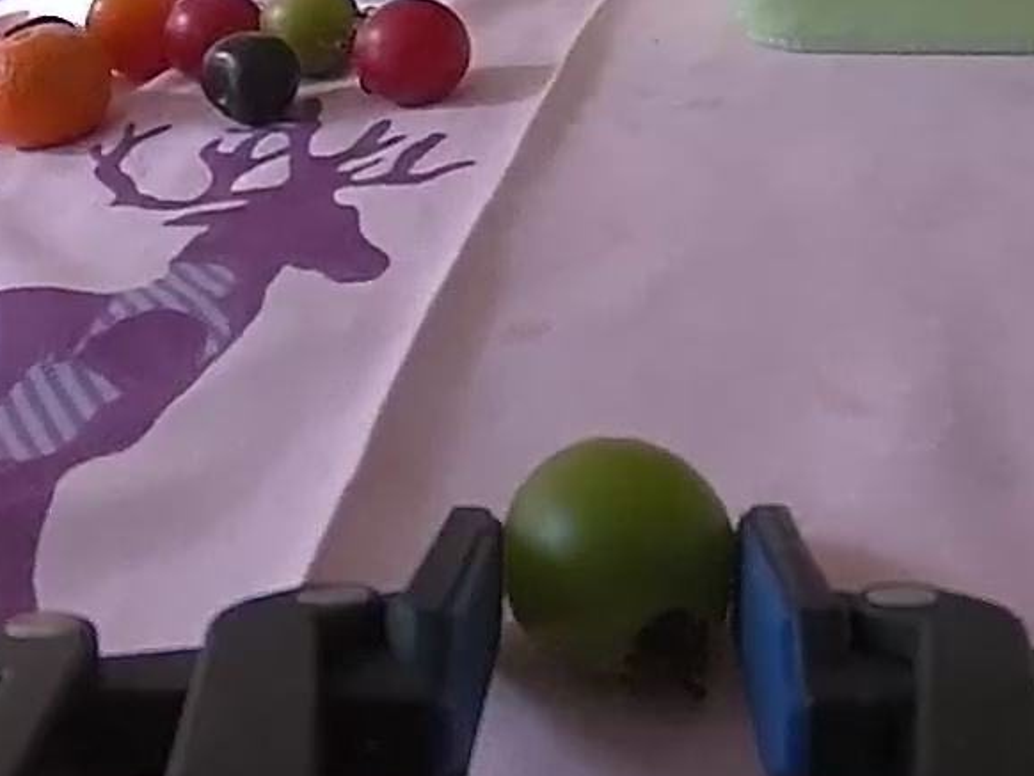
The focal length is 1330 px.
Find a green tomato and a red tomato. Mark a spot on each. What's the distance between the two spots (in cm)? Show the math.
Green tomato: at (617, 542), depth ≈ 12.8 cm
Red tomato: at (409, 52), depth ≈ 31.4 cm
Gap in the image plane ≈ 8.9 cm
Depth gap = 31.4 − 12.8 = 18.6 cm
Total distance = √(gap in the image plane² + depth gap²) = √(8.9² + 18.6²) = 20.6 cm
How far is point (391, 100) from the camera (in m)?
0.319
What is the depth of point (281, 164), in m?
0.297
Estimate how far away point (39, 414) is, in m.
0.209
